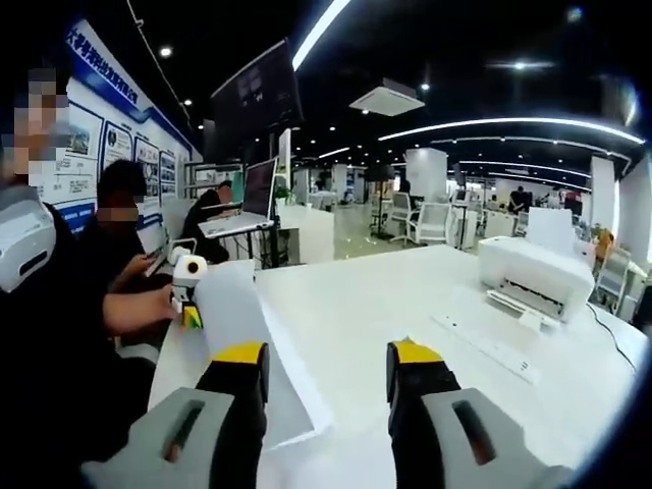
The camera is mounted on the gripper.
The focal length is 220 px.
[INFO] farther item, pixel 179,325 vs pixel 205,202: pixel 205,202
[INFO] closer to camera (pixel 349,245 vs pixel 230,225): pixel 230,225
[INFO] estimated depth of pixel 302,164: 5.5 m
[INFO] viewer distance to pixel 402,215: 3.7 m
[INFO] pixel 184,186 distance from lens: 4.0 m
